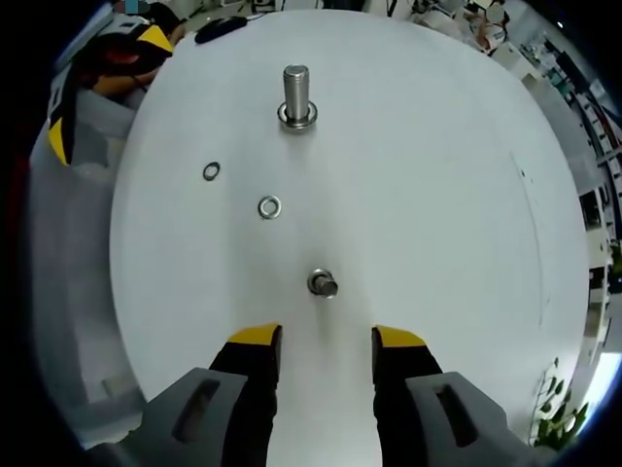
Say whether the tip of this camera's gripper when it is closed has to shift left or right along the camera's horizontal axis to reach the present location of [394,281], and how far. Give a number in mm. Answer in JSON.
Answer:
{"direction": "right", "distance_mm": 58}

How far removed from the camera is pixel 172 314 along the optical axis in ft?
0.467

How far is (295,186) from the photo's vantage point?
0.546 ft

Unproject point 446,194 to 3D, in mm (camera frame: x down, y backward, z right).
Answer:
(-44, -175, 129)

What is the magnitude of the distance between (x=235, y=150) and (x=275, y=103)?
2.71 inches

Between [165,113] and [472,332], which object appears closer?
[472,332]

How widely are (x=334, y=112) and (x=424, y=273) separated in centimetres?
17.7

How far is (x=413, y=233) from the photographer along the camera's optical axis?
0.166 meters

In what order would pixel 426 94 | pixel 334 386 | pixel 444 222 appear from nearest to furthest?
1. pixel 334 386
2. pixel 444 222
3. pixel 426 94

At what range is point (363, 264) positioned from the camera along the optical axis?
0.522 feet

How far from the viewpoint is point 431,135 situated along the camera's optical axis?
0.611 feet

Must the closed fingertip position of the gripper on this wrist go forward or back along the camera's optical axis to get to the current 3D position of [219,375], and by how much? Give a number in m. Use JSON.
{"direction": "back", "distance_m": 0.066}

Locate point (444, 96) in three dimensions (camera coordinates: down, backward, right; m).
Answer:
(-0.205, -0.204, 0.184)

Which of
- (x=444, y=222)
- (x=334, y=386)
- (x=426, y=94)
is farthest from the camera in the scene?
(x=426, y=94)

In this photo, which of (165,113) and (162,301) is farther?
(165,113)

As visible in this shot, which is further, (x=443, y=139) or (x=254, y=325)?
(x=443, y=139)

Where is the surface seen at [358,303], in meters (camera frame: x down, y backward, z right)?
(0.051, -0.154, 0.031)

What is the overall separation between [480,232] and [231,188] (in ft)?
0.825

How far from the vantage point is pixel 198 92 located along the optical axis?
0.183 m

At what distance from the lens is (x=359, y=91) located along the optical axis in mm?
191

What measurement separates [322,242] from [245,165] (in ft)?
0.315

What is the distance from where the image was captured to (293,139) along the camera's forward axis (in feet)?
0.571

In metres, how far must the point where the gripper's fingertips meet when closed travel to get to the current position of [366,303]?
0.046

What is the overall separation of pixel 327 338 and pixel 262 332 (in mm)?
70

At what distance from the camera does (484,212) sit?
17.6 centimetres

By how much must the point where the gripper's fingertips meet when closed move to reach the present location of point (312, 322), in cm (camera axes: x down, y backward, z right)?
(0.3, -2.4, -0.8)

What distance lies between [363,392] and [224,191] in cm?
21.5
